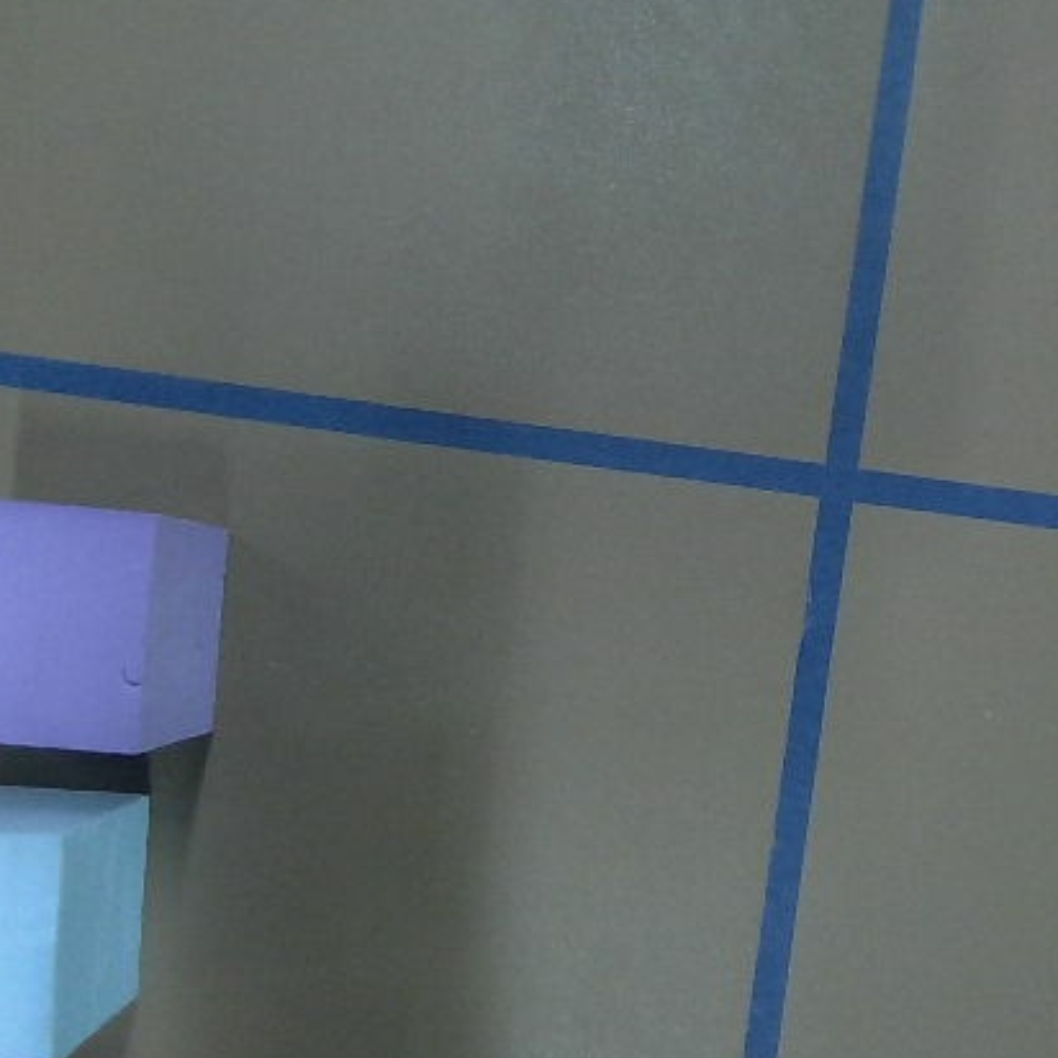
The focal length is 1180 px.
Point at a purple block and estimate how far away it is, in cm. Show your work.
Position in the image: (60, 622)
Edges: (51, 745), (72, 507)
Size in the image = √((72 - 51)² + (745 - 507)²) = 239 px
Real size ≈ 6.0 cm
Distance from the camera = focal length · real size / size in the image = 1180 · 6.0 / 239 = 29.6 cm
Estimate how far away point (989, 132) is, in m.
0.362
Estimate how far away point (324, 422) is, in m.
0.359
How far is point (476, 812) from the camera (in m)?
0.358
